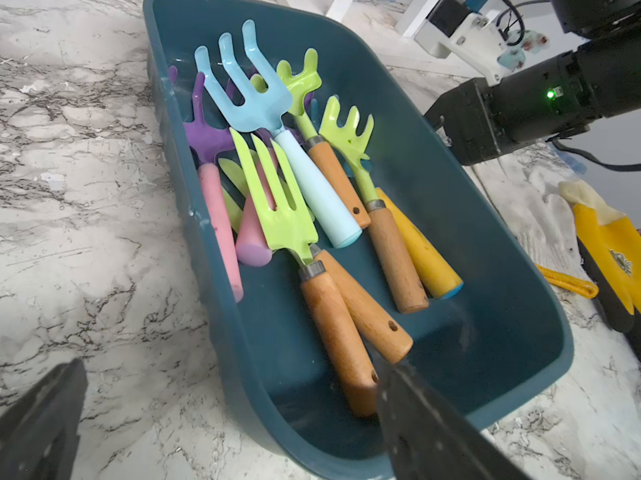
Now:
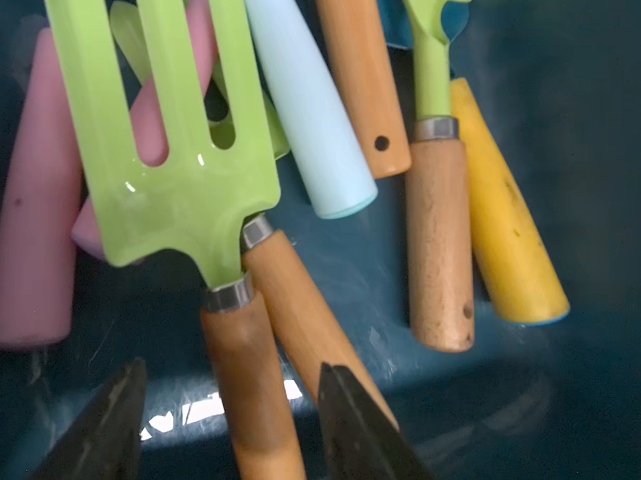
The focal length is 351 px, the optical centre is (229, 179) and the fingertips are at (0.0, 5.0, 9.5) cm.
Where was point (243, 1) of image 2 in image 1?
[288, 156]
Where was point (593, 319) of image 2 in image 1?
[474, 285]
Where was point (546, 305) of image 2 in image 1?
[452, 279]
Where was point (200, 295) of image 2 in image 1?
[297, 274]
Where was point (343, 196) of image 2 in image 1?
[345, 233]
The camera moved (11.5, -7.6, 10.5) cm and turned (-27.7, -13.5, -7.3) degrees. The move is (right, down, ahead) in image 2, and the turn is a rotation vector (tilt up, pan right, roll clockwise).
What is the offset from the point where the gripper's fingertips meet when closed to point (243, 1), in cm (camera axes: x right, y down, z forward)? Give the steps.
Match in image 1: (288, 156)
Lens distortion: small
With the camera's turn undone = (288, 156) rotated by (27.7, 13.5, 7.3) degrees = (414, -29)
Disparity in x = 414 - 243 = 171 px
Pixels from centre = 414 - 229 = 185 px
Depth = (focal length * move right - pixels from centre * move ahead) / disparity = (351 * 11.5 - 185 * 10.5) / 171 = (4036.5 - 1942.5) / 171 = 2094 / 171 = 12.2 cm
Right of the camera ~ 0.5 cm
Down from the camera ~ -5.9 cm
Offset = (right, down, depth) - fingertips = (0.5, -5.9, 12.2) - (0.0, 5.0, 9.5) = (0.5, -10.9, 2.7) cm
Is that point where the fingertips would close? no
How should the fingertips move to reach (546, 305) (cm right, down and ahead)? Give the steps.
Match in image 1: (452, 279)
Lens distortion: small
With the camera's turn undone = (452, 279) rotated by (27.7, 13.5, 7.3) degrees = (571, 146)
Disparity in y = 146 - 305 = -159 px
Pixels from centre = 146 - 179 = -33 px
Depth = (focal length * move down - pixels from centre * move ahead) / disparity = (351 * (-7.6) - (-33) * 10.5) / (-159) = (-2667.6 - (-346.5)) / (-159) = -2321.1 / (-159) = 14.6 cm
Right of the camera ~ 13.2 cm
Down from the camera ~ 4.9 cm
Offset = (right, down, depth) - fingertips = (13.2, 4.9, 14.6) - (0.0, 5.0, 9.5) = (13.2, -0.1, 5.1) cm
Is that point where the fingertips would close? no
